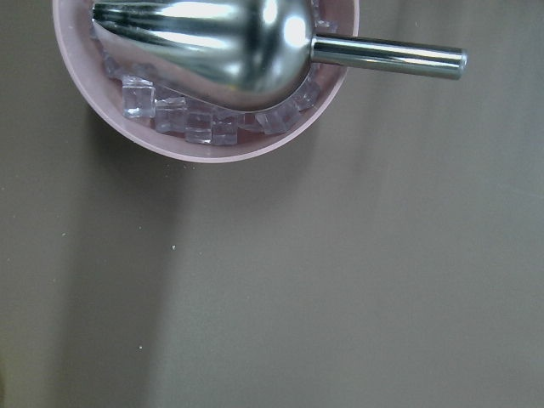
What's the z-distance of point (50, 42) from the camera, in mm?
343

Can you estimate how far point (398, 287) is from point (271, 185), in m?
0.157

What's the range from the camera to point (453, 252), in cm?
38.1

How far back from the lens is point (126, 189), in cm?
35.6

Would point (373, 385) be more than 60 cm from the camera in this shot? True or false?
False

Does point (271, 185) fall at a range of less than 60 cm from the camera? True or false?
True

